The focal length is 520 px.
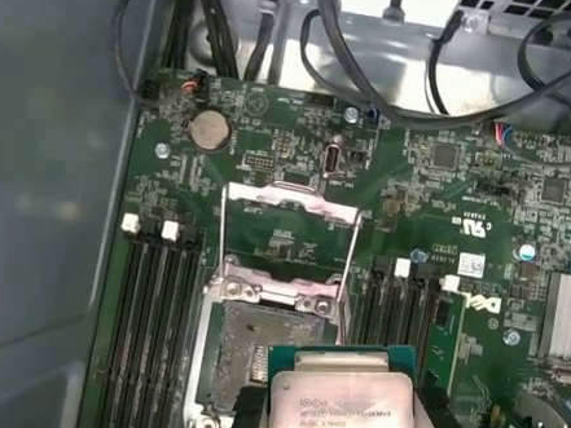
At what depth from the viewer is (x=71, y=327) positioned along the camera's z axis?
0.249m

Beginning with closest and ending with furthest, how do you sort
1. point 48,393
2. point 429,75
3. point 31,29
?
point 31,29, point 48,393, point 429,75

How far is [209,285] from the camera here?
26.5 centimetres

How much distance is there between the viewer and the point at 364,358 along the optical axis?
158mm

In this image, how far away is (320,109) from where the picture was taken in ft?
0.882

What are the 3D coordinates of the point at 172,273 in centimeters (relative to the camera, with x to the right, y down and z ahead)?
(-5.7, 3.0, 26.7)

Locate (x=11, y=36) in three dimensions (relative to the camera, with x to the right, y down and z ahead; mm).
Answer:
(-85, -55, 161)

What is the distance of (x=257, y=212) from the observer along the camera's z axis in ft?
0.882

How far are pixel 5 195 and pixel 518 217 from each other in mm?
230

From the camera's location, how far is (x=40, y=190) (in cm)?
20.2

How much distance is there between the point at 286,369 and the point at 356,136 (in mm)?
145

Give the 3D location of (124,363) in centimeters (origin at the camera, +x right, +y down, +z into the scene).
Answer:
(-8.2, 7.7, 26.9)

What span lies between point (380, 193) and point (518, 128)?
0.080 m

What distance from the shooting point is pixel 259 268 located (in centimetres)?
26.7

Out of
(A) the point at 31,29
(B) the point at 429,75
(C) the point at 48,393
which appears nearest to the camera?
(A) the point at 31,29

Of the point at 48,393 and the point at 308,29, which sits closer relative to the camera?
the point at 48,393

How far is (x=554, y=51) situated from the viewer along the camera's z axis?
0.905ft

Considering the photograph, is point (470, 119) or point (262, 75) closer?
point (470, 119)

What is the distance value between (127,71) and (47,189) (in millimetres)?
82

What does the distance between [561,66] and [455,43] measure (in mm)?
60

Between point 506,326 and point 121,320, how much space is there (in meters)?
0.198

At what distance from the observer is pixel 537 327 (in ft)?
0.837

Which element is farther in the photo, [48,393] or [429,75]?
[429,75]
